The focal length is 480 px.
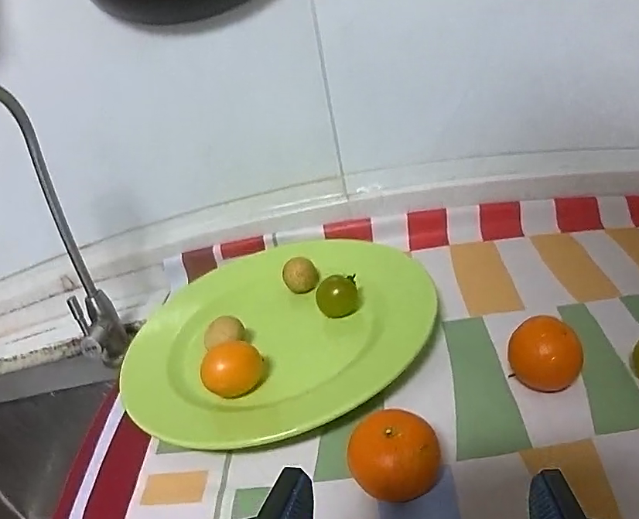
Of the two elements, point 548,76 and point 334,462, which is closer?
point 334,462

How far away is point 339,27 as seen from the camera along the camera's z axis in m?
0.360

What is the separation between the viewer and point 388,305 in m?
0.307

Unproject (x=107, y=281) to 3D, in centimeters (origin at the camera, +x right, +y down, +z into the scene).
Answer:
(-22.0, 1.3, 45.7)

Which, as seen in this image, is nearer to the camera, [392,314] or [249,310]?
[392,314]

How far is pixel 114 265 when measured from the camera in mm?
451

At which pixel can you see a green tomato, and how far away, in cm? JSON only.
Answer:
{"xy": [336, 293], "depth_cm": 31.1}

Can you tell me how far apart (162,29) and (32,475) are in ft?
1.200

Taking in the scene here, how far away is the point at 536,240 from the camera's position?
369mm

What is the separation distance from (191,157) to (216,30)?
0.115 meters

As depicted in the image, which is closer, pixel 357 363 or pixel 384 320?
pixel 357 363

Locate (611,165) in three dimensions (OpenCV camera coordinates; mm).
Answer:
(267, -102, 385)

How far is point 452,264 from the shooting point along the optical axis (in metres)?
0.359

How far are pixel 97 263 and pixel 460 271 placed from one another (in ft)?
1.153

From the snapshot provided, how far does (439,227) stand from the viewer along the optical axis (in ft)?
1.318

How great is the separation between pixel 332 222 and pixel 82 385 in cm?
26.3

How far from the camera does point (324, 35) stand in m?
0.364

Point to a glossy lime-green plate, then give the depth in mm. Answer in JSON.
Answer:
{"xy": [395, 305], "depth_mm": 303}

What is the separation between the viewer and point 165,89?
1.275ft
